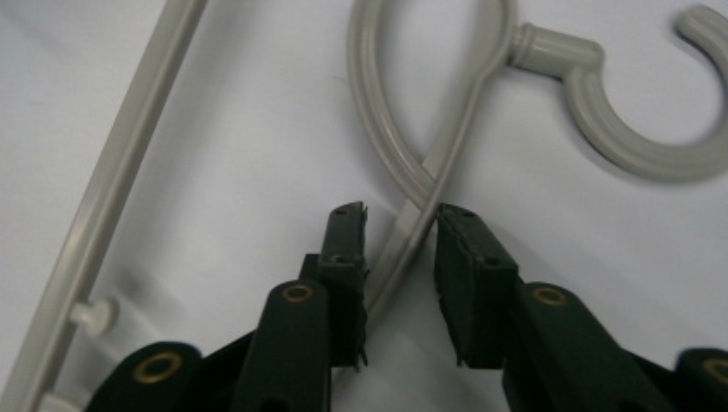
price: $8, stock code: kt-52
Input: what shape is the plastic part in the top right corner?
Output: it's curved like an open letter c.
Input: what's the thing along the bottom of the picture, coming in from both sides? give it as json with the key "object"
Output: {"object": "robot gripper"}
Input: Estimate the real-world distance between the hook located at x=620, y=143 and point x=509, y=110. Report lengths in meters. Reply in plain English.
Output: Between the hook located at x=620, y=143 and point x=509, y=110, the distance is 0.037 m.
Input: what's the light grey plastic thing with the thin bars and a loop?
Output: a plastic clothes hanger
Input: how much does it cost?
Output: it costs $8.
